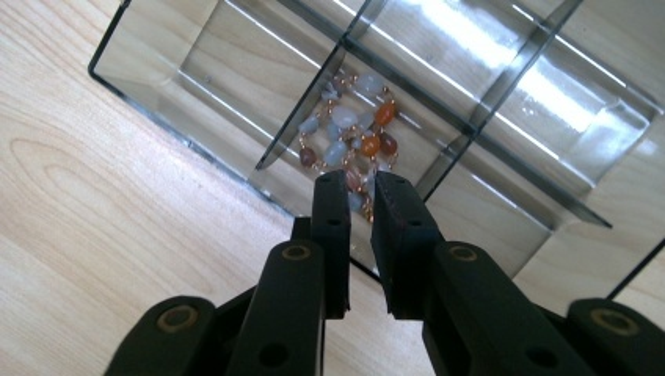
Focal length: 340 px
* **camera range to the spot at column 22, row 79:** 6.4 in
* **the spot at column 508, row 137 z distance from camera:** 5.7 in
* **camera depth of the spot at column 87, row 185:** 6.6 in
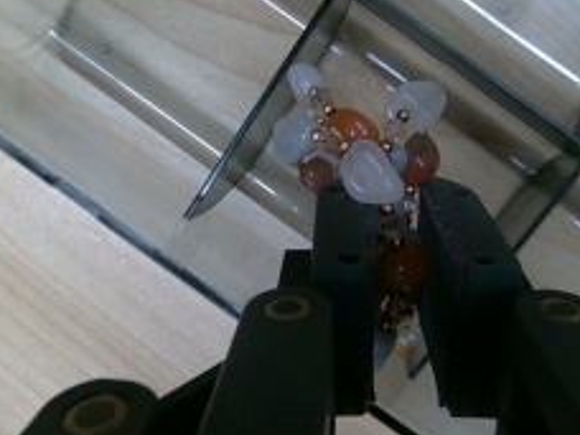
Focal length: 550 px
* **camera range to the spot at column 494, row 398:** 3.0 in
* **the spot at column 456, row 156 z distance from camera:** 5.1 in
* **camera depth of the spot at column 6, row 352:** 6.6 in
